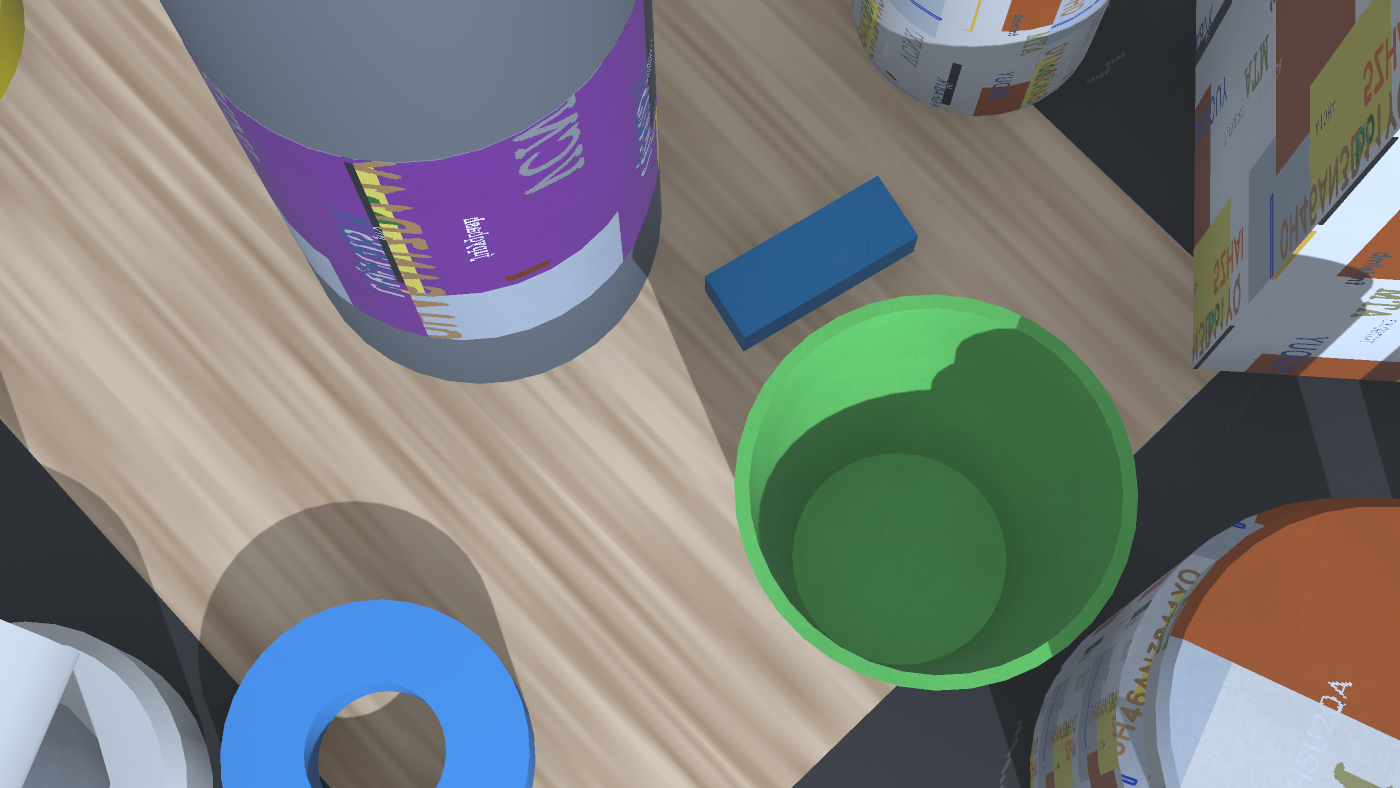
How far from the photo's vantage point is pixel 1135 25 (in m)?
0.56

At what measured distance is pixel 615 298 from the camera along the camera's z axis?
515mm

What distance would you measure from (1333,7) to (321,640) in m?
0.26

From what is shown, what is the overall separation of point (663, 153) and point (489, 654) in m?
0.14

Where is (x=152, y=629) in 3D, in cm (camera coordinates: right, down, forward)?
(-13.0, 5.6, 51.7)

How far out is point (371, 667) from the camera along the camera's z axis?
496 millimetres

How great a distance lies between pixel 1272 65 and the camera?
0.47m

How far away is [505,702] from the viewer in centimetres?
49.4

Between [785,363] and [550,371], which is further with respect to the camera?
[550,371]

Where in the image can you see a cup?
[936, 492]

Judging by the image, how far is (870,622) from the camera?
20.21 inches

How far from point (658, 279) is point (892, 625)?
0.337ft

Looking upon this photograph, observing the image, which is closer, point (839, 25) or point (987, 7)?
point (987, 7)

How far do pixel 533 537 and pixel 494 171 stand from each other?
5.83 inches

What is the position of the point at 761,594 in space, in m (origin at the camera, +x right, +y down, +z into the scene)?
(0.015, 0.048, 0.519)

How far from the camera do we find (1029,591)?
489mm

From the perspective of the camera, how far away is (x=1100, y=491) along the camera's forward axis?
0.45 meters

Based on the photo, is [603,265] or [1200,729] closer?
[1200,729]
